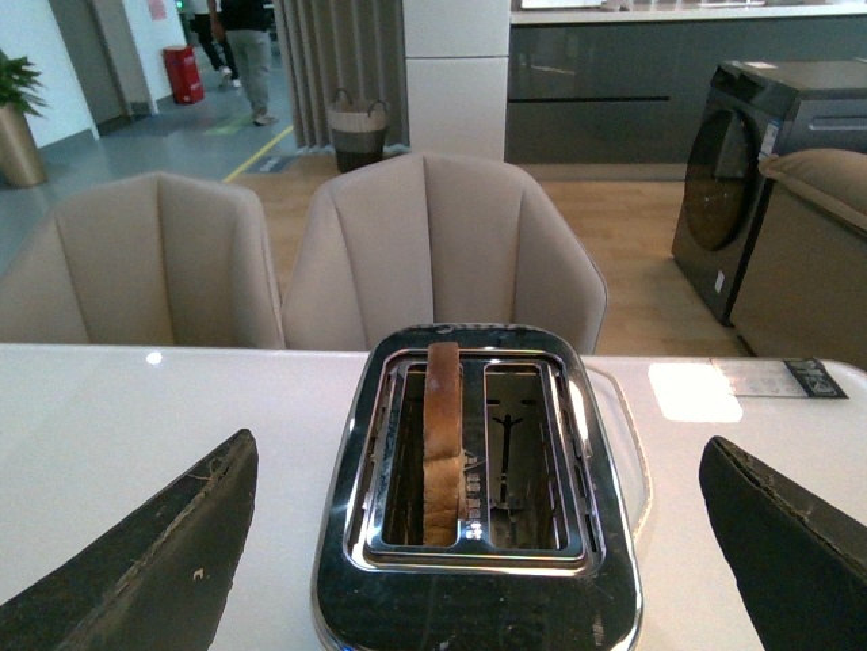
(1) Up or down from the gripper's aim in the wrist cam: how far to the silver toaster located at x=474, y=536?
Solution: Go 142 mm down.
(2) How close are the fingertips to the bread located at x=443, y=441, distance-wise?
Solution: That's about 184 mm.
(3) What's the depth of the silver toaster located at x=474, y=536 in this frame?
Solution: Approximately 255 mm.
